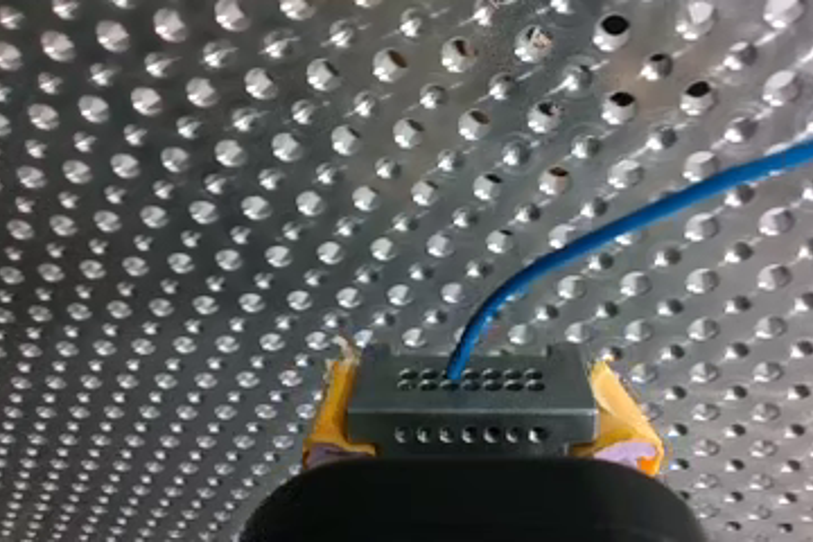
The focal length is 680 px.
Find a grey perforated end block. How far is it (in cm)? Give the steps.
Position in the image: (518, 412)
Endpoints: (351, 400), (592, 400)
Size in the image = 592 - 351 = 241 px
Physical size ≈ 3.9 cm
Depth = focal length · physical size / size in the image = 680 · 3.9 / 241 = 11.0 cm
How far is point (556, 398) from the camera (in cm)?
10.9
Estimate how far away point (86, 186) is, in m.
0.236
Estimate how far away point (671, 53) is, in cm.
17.2
